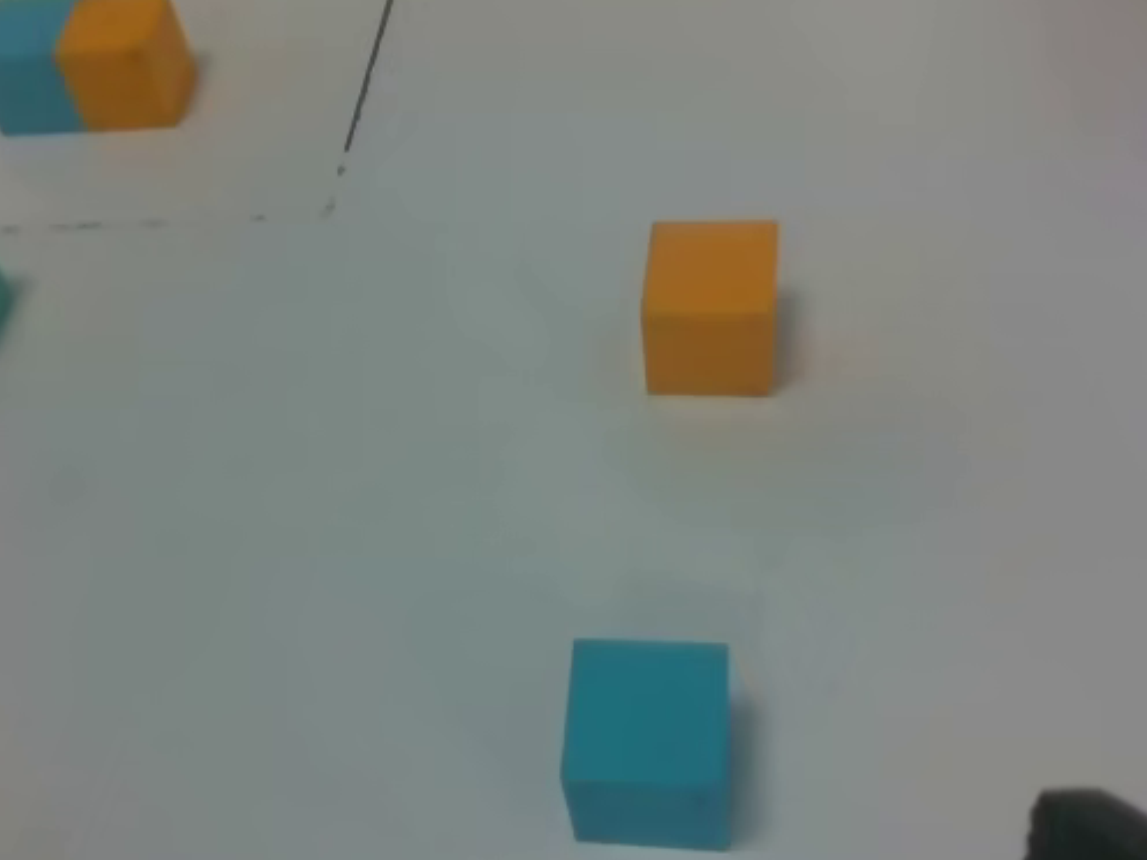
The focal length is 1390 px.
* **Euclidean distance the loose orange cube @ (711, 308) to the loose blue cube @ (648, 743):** 5.9in
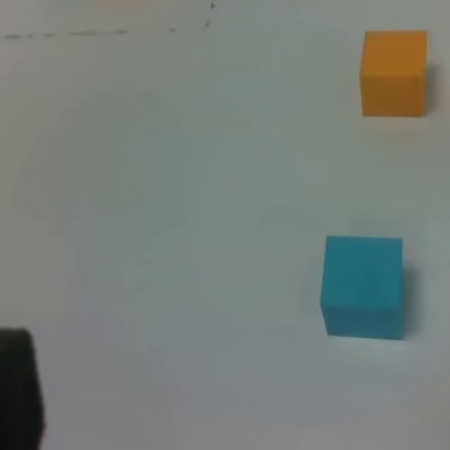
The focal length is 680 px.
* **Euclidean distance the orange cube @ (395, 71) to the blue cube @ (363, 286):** 5.9in
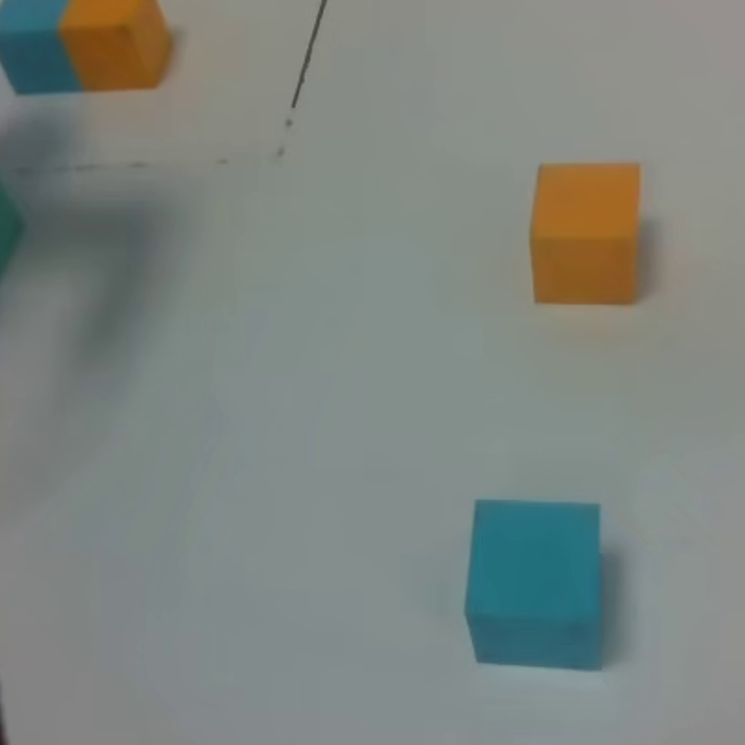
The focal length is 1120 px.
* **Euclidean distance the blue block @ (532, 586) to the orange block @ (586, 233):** 6.0in
